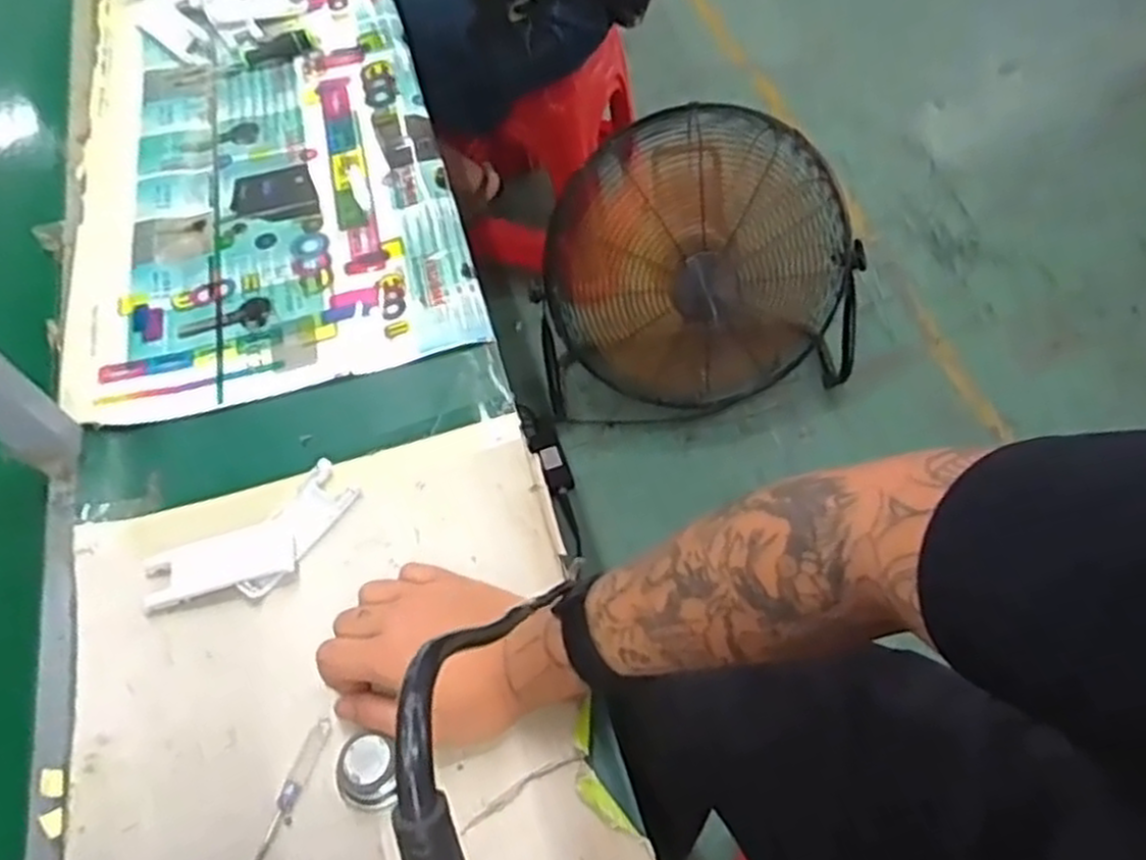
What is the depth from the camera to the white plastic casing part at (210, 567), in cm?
54.1
